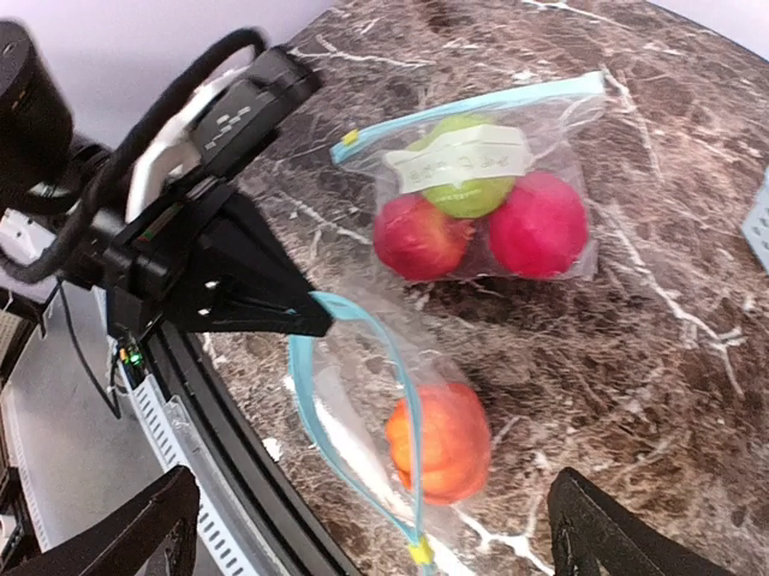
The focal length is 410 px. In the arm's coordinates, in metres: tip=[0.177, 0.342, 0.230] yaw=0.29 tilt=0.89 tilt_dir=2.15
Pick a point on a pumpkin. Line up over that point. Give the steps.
Pumpkin: at (454, 429)
Going straight down, the gripper lands at: (459, 468)
Gap right in the image ≈ -0.001 m
Gap up in the image ≈ 0.023 m
Image right, in the arm's axes = (cos(yaw), sin(yaw)) = (cos(0.29), sin(0.29)) = (0.958, 0.286)
Image up, in the arm's axes = (-sin(yaw), cos(yaw)) = (-0.286, 0.958)
Move = gap right × image right + gap up × image up = -0.001 × (0.958, 0.286) + 0.023 × (-0.286, 0.958) = (-0.008, 0.022) m
Target = tip + move = (0.177, 0.342) + (-0.008, 0.022) = (0.169, 0.364) m
Length of the move = √((-0.008)² + 0.022²) = 0.023 m
Lined up already (within 0.02 m)? 0.023 ≥ 0.02, so no
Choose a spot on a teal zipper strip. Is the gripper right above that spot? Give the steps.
Teal zipper strip: at (589, 84)
Going straight down, the gripper lands at: (459, 468)
Gap right in the image ≈ 0.124 m
Gap up in the image ≈ 0.238 m
Image right, in the arm's axes = (cos(yaw), sin(yaw)) = (cos(0.29), sin(0.29)) = (0.958, 0.286)
Image up, in the arm's axes = (-sin(yaw), cos(yaw)) = (-0.286, 0.958)
Move = gap right × image right + gap up × image up = 0.124 × (0.958, 0.286) + 0.238 × (-0.286, 0.958) = (0.051, 0.263) m
Target = tip + move = (0.177, 0.342) + (0.051, 0.263) = (0.228, 0.605) m
Length of the move = √(0.051² + 0.263²) = 0.268 m
Lined up (within 0.02 m)? 0.268 ≥ 0.02, so no
